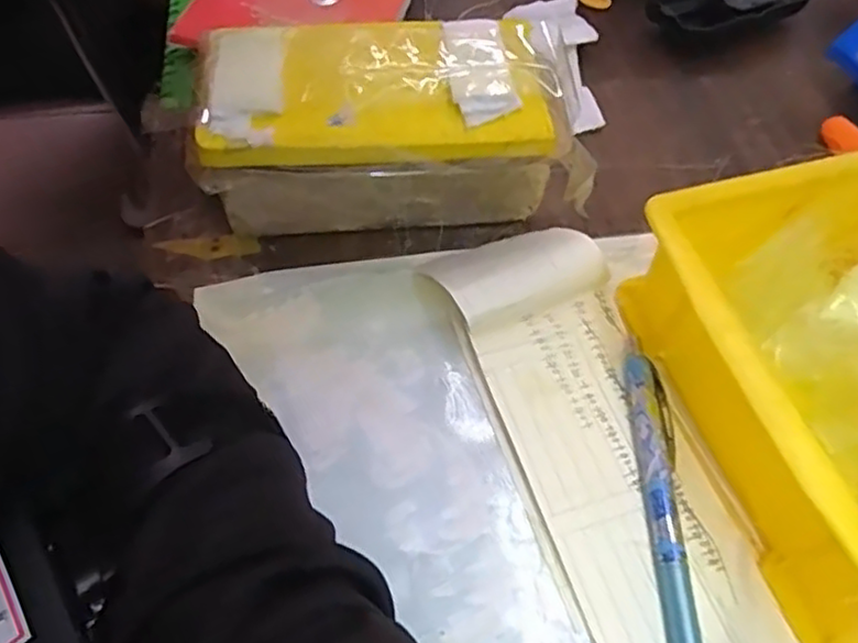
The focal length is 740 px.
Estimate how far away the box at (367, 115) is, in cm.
36.0
